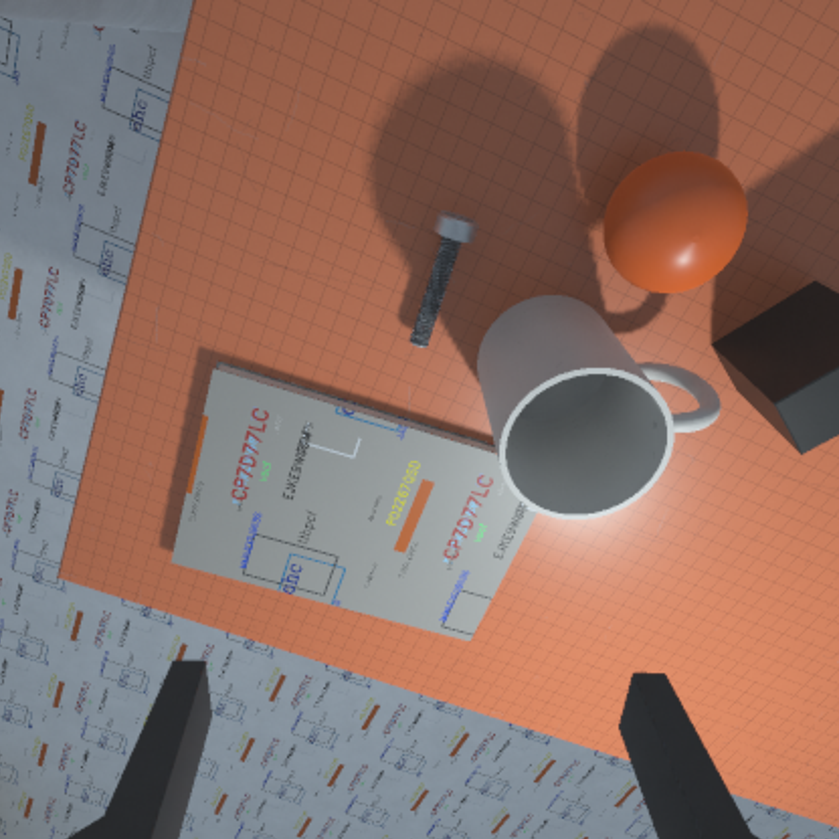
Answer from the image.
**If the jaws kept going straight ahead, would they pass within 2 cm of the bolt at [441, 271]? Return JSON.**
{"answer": false}

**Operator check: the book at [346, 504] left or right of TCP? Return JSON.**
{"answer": "left"}

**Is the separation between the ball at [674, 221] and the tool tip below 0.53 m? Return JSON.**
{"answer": true}

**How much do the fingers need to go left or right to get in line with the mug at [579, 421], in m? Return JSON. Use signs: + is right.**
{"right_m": 0.110}

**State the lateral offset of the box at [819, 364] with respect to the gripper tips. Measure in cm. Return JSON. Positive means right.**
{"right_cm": 20.5}

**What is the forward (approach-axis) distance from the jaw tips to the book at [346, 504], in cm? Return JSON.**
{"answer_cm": 29.7}

